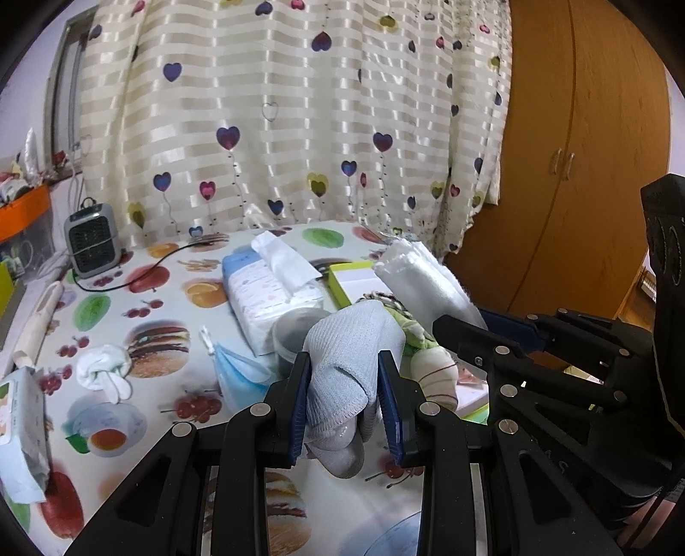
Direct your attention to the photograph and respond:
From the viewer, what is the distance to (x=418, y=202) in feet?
2.957

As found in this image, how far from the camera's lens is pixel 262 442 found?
6.6cm

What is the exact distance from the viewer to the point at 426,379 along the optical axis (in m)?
0.230

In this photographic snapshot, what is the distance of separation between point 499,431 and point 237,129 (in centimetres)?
72.5

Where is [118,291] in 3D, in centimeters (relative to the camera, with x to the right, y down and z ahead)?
(-38.0, 0.2, 33.2)

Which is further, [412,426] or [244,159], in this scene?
[244,159]

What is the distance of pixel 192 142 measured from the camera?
482 mm

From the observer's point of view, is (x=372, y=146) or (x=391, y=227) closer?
(x=372, y=146)

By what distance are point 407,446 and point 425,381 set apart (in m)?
0.178

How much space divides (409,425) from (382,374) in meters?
0.028

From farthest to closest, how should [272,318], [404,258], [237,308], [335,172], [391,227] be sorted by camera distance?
1. [391,227]
2. [335,172]
3. [237,308]
4. [272,318]
5. [404,258]

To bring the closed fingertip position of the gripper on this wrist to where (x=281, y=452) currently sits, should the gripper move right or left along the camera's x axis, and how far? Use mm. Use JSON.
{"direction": "left", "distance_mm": 17}

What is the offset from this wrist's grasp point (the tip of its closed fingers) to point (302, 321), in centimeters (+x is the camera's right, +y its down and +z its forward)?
(-3.8, -0.4, 12.4)

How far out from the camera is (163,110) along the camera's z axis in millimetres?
387

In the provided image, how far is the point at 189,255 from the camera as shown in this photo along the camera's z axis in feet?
1.468

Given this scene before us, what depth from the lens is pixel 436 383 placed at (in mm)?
224

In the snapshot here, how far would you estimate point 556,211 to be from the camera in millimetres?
659

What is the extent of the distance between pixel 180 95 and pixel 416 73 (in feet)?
2.240

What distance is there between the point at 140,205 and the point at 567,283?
4.267 feet

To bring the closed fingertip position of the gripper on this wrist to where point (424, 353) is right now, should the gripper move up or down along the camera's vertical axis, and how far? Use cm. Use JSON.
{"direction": "down", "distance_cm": 2.9}

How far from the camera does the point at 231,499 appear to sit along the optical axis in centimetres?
4.1

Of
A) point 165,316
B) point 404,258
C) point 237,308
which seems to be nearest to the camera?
point 404,258

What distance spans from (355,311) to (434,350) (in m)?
0.164

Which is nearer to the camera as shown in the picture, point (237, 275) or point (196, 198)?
point (237, 275)

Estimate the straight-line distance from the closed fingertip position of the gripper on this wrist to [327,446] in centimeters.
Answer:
4.8

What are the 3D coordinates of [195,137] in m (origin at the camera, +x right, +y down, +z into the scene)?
(-0.348, -0.366, 0.481)

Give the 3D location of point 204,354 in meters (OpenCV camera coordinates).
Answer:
(-0.160, 0.074, 0.271)
